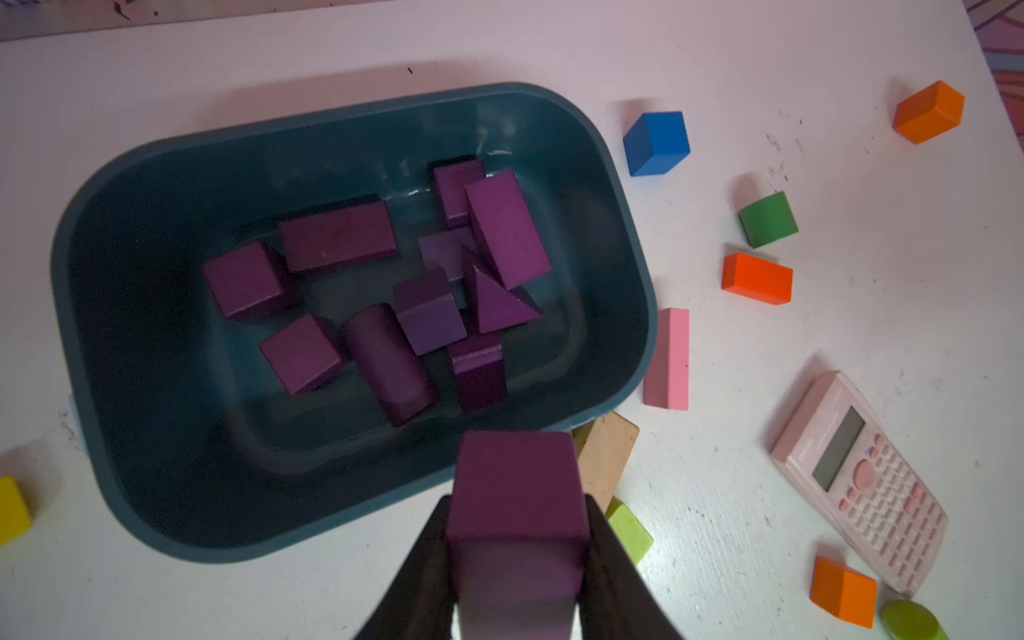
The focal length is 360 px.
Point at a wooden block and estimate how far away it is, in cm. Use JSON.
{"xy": [755, 278], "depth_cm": 26.1}
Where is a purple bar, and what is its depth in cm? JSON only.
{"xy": [346, 236], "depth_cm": 20.4}
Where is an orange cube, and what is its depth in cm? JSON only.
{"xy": [844, 592], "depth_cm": 23.9}
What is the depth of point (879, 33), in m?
0.337
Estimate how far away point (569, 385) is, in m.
0.212
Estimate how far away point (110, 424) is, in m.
0.139
